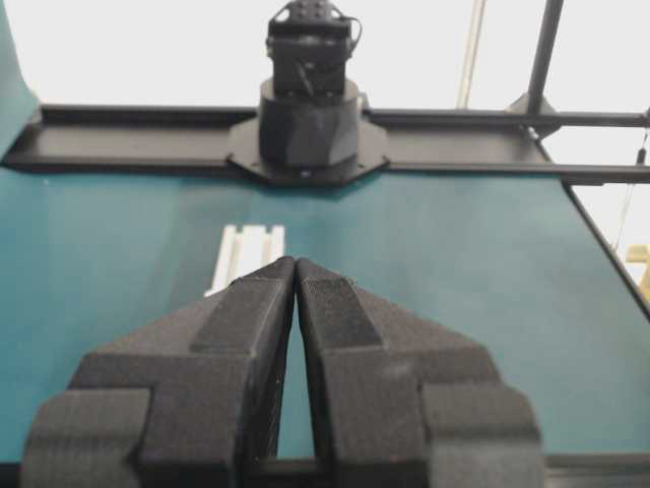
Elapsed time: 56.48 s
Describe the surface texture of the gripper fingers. The gripper fingers have fine ridged lines across their dark surfaces.
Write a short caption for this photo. A wrist camera looks past a closed gripper at a workspace with a robot arm base mounted at the far edge.
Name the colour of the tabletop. Teal blue
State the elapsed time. 56.48 s
Checking: how far is the rail at (244, 256) from my camera right now? I'd say 668 mm.
